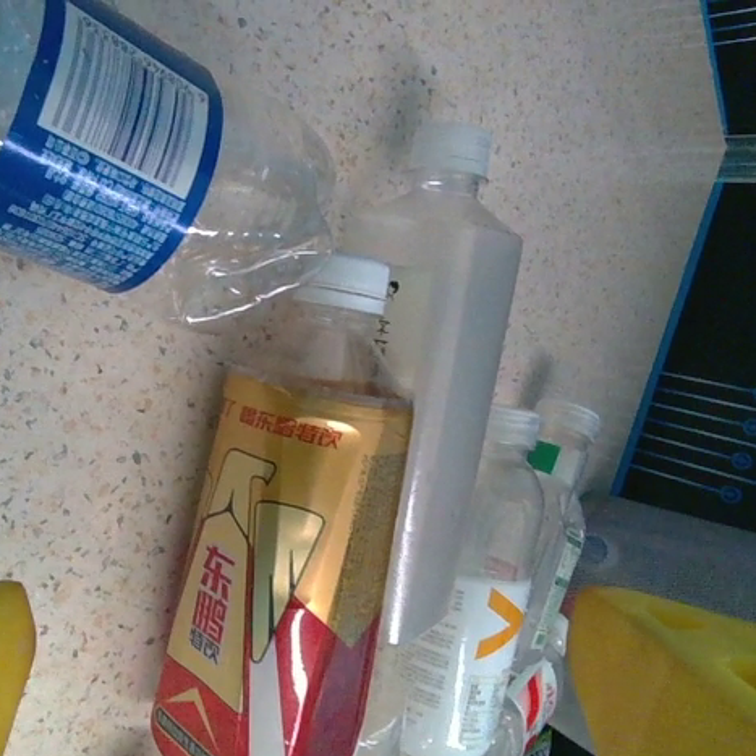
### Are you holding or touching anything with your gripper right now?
No, nothing appears to be held between the yellow fingertips.

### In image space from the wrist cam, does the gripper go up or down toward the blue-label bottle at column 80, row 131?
Up.

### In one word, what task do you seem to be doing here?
Sorting

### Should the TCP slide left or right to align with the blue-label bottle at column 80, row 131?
Left.

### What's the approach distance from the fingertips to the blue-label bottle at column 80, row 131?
About 55 mm.

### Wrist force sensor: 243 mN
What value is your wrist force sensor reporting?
The wrist force sensor reads 243 mN.

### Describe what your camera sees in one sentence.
Several plastic bottles, including one with a gold and red label and one with a blue label, lie on a speckled surface, with yellow gripper fingertips at the edges of the view.

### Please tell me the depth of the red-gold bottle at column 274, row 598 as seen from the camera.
About 189 mm.

